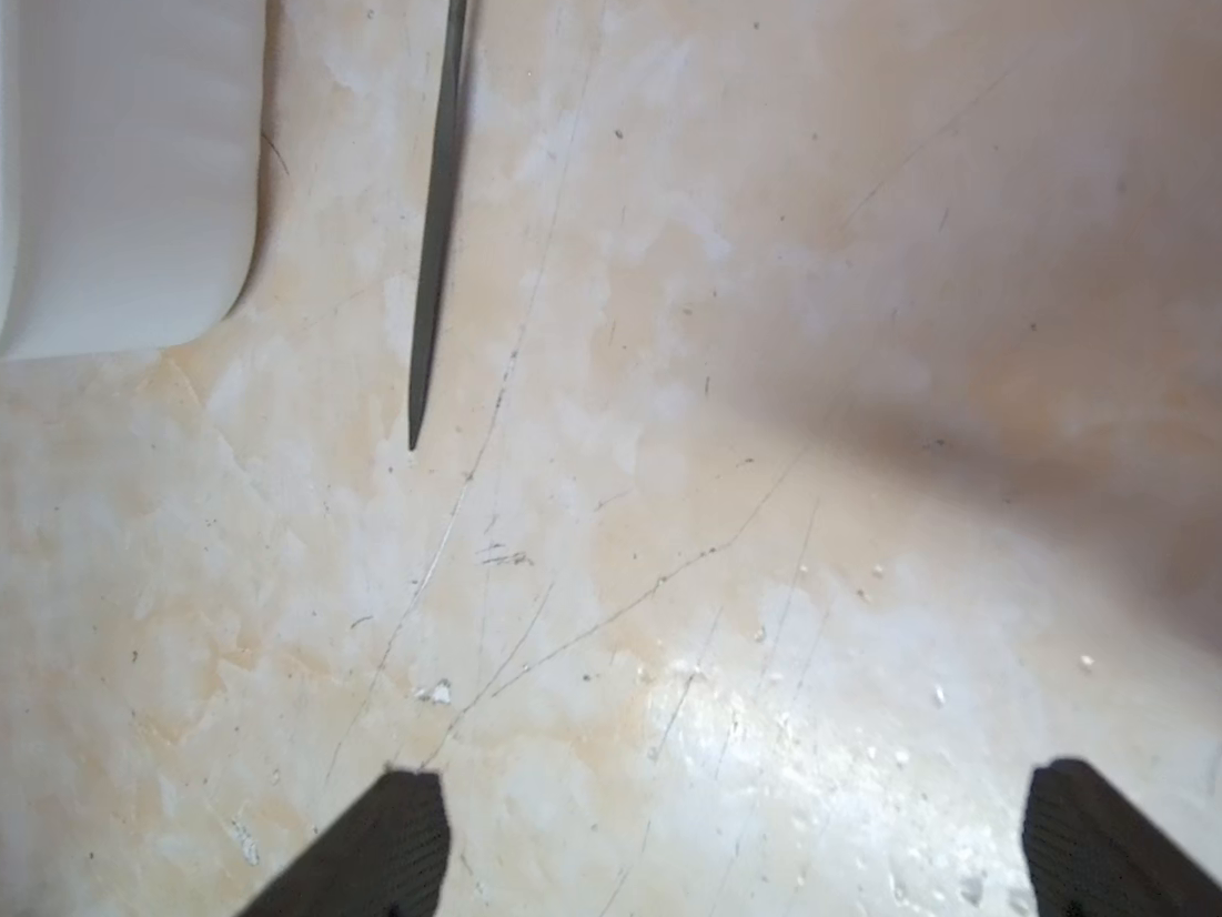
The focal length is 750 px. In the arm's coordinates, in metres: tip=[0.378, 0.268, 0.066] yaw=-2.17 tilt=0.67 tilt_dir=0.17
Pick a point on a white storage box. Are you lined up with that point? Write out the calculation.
White storage box: at (19, 2)
Spot straight below the gripper: (865, 686)
Gap right in the picture: about -0.166 m
Gap up in the picture: about 0.128 m
Picture right, in the arm's axes = (cos(yaw), sin(yaw)) = (cos(-2.17), sin(-2.17)) = (-0.564, -0.826)
Picture up, in the arm's axes = (-sin(yaw), cos(yaw)) = (0.826, -0.564)
Move = gap right * picture right + gap up * picture up = -0.166 * (-0.564, -0.826) + 0.128 * (0.826, -0.564) = (0.199, 0.065) m
New position = tip + move = (0.378, 0.268) + (0.199, 0.065) = (0.577, 0.333) m
Length of the move = sqrt(0.199^2 + 0.065^2) = 0.209 m
Lined up (within 0.02 m)? 0.209 >= 0.02, so no
